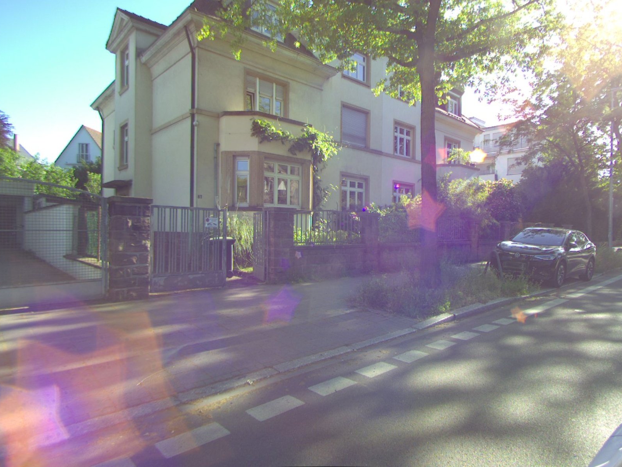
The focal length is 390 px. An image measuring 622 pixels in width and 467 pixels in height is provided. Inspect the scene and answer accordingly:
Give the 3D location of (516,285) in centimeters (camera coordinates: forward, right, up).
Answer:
(894, 485, -118)

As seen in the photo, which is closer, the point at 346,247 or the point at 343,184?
the point at 346,247

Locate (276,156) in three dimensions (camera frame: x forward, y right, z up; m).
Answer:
(13.92, -1.24, 2.67)

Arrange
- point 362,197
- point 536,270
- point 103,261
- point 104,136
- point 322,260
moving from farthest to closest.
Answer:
1. point 104,136
2. point 362,197
3. point 322,260
4. point 536,270
5. point 103,261

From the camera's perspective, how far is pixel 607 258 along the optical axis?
14.9 metres

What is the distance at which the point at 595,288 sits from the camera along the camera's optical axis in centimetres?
1003

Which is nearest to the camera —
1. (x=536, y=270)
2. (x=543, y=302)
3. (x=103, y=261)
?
(x=103, y=261)

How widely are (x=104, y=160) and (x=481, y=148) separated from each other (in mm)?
36094

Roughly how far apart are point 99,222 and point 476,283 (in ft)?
27.4

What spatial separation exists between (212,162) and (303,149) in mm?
3400

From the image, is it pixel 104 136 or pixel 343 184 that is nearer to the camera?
pixel 343 184

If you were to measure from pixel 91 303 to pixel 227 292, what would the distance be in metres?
2.36

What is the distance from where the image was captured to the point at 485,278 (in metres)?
9.71

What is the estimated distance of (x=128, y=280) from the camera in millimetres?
7106

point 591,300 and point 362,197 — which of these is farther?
point 362,197

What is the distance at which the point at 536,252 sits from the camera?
1040 centimetres

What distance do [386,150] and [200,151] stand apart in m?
10.2

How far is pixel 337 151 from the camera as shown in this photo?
1760 cm

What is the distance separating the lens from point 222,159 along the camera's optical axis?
534 inches

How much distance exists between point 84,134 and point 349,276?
56.2 m

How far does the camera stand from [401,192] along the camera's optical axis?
2116cm

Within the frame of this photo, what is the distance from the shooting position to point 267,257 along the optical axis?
31.1 feet

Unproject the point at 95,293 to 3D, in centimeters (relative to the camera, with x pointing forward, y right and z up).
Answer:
(699, -380, -101)
